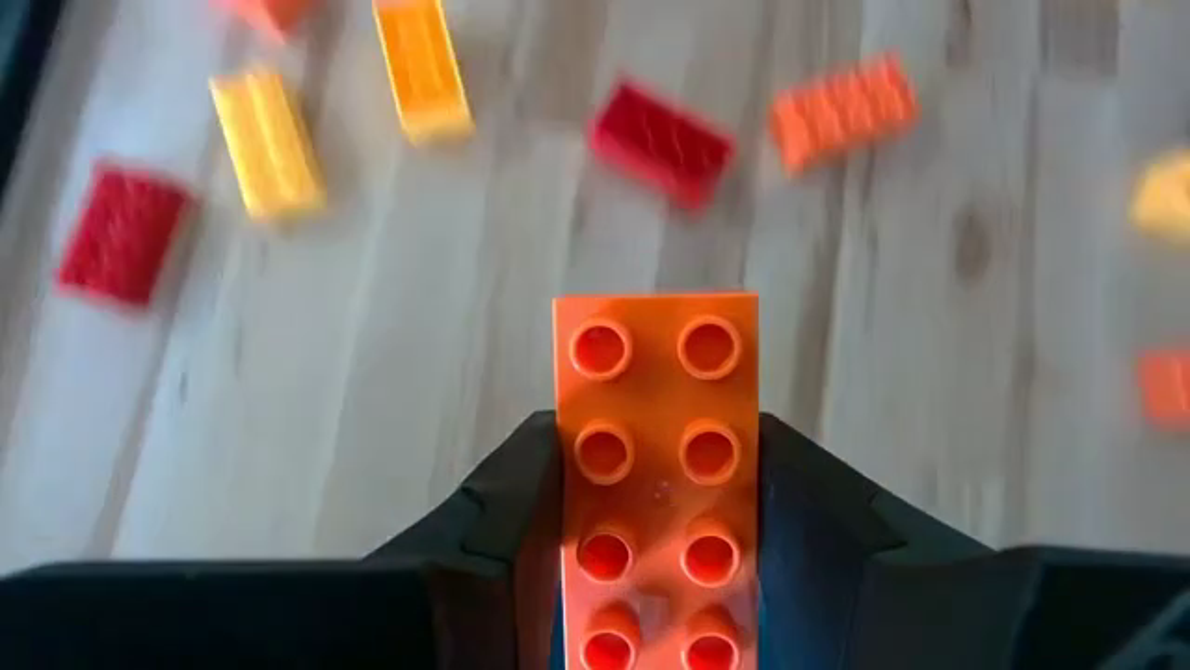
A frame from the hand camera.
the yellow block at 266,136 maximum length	69 millimeters
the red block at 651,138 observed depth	274 millimeters
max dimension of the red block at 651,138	62 millimeters
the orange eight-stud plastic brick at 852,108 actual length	67 millimeters
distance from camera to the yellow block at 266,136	276 millimeters
